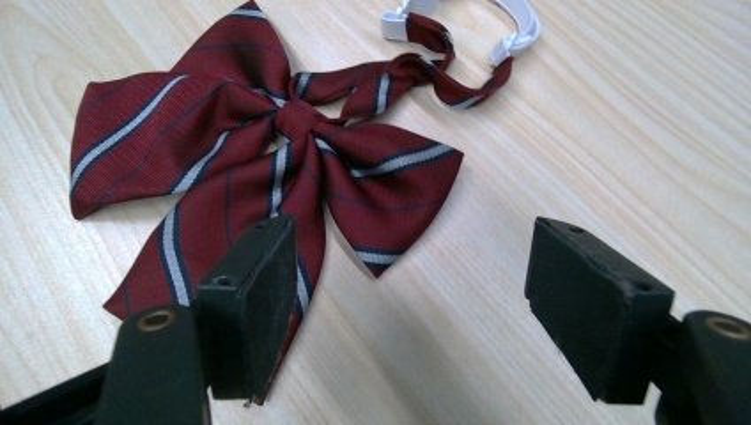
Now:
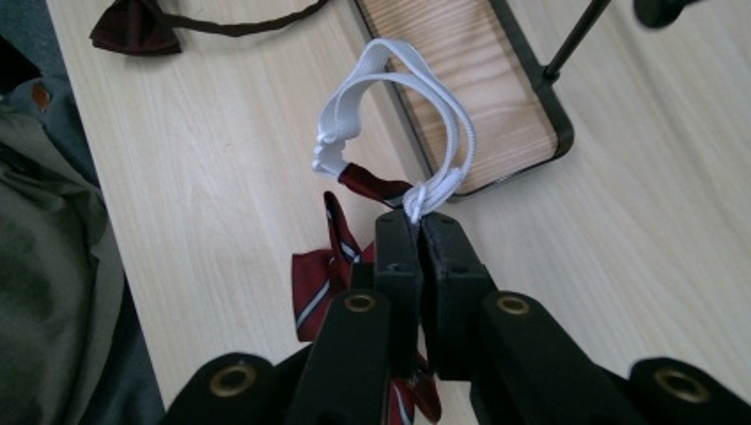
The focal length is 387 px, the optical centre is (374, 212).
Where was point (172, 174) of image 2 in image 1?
out of view
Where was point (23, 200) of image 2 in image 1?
out of view
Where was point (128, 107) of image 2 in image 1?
out of view
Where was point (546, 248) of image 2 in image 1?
out of view
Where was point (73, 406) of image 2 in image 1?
out of view
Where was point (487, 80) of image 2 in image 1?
out of view
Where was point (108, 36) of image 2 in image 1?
out of view
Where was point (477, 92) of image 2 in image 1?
out of view
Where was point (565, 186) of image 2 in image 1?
out of view
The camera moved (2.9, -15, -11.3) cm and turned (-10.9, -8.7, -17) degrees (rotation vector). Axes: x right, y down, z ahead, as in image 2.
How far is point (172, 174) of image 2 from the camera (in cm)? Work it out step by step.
Match in image 1: out of view, so can't triangulate
Estimated depth ≈ 28.9 cm
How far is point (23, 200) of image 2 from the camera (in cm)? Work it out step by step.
Match in image 1: out of view, so can't triangulate
Estimated depth ≈ 33.0 cm
